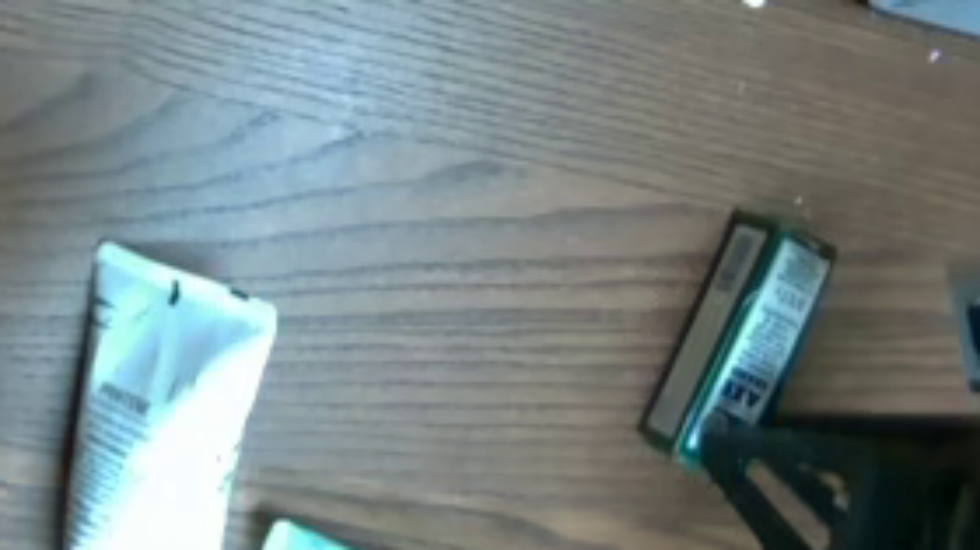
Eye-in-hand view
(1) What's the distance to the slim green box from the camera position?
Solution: That's 41.2 centimetres.
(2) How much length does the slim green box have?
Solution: My estimate is 9.3 centimetres.
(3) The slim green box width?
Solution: About 3.8 centimetres across.
